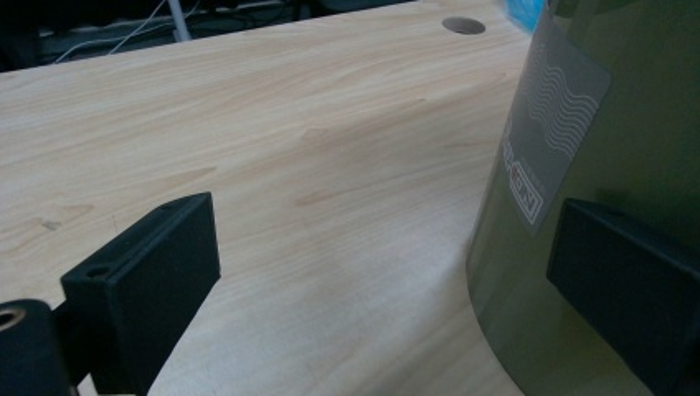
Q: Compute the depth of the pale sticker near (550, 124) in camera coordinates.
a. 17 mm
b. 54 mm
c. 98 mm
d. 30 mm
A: c
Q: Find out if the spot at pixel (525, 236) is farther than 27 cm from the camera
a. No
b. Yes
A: a
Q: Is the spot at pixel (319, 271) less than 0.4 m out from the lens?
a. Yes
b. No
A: a
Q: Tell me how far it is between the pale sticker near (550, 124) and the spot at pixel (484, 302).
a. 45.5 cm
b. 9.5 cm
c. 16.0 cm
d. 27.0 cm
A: b
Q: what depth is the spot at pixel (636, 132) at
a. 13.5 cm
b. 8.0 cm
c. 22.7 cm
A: b
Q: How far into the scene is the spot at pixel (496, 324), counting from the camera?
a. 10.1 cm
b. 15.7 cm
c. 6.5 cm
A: b
